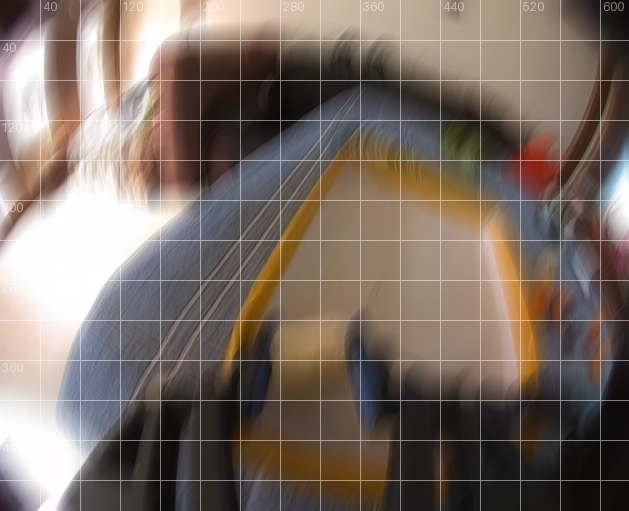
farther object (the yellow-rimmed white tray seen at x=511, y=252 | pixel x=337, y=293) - The yellow-rimmed white tray seen at x=511, y=252.
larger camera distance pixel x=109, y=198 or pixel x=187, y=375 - Pixel x=109, y=198.
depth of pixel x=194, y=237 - 18.0 centimeters.
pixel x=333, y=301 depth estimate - 17.4 centimeters.
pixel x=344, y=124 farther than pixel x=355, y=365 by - 29.6 centimeters.
